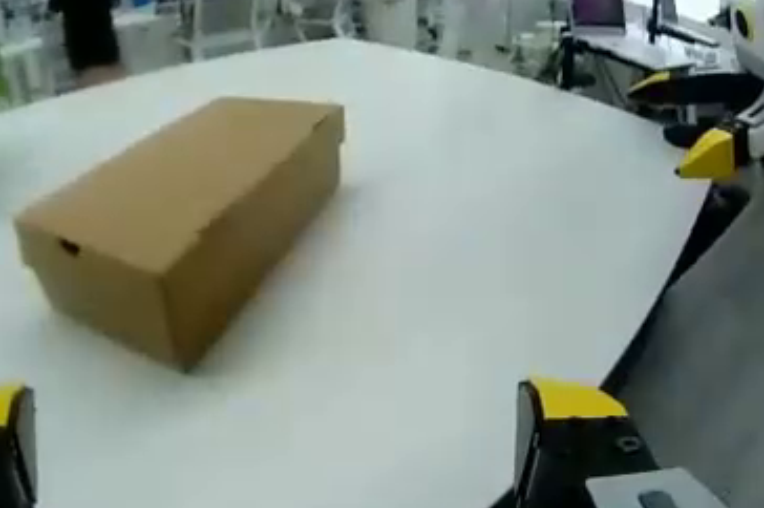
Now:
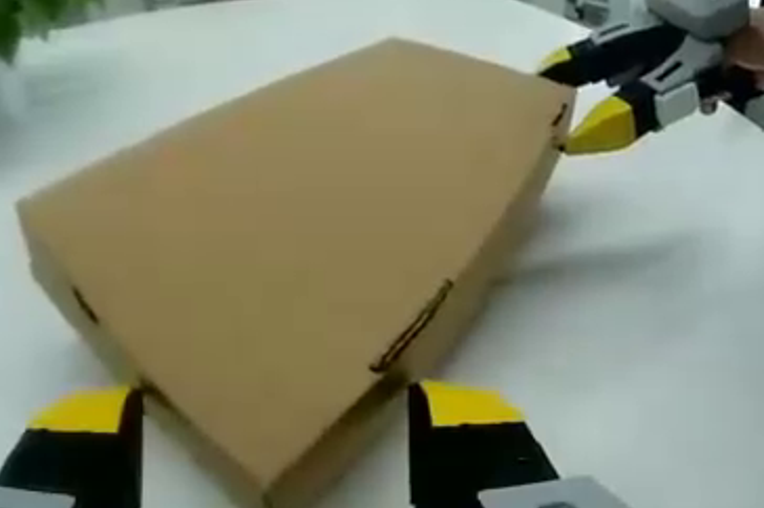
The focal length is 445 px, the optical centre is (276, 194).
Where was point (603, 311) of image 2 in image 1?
[384, 237]
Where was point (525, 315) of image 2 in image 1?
[325, 247]
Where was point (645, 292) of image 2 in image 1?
[421, 222]
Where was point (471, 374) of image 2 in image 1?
[290, 280]
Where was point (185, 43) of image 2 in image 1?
[74, 124]
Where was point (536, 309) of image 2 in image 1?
[333, 243]
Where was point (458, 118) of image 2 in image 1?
[252, 138]
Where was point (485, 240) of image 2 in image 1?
[254, 186]
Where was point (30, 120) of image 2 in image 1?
out of view
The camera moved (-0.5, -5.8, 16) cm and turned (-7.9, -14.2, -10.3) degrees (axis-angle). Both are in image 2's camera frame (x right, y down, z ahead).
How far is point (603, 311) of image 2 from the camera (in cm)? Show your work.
Same point in image 1: (384, 237)
Lens distortion: too large to triangulate
Estimated depth ≈ 20.5 cm
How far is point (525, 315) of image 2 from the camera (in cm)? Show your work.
Same point in image 1: (325, 247)
Lens distortion: too large to triangulate
Estimated depth ≈ 21.3 cm
